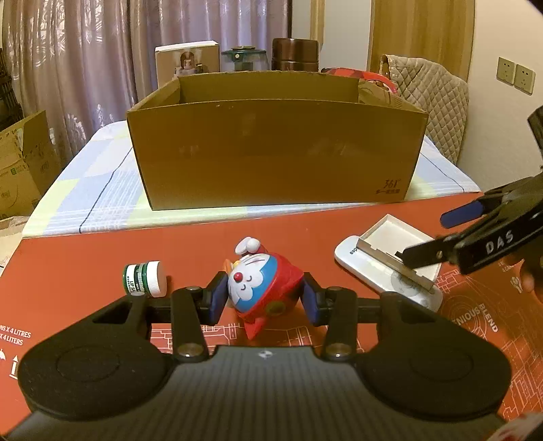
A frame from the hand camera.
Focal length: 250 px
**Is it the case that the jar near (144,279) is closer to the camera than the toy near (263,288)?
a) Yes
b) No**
b

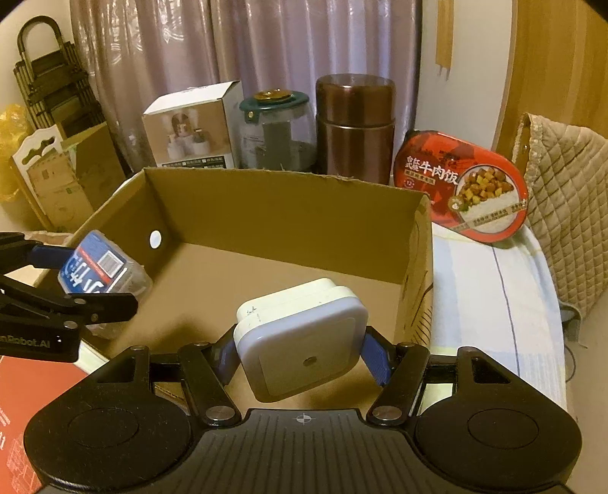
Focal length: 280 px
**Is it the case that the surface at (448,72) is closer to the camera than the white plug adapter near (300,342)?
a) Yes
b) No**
b

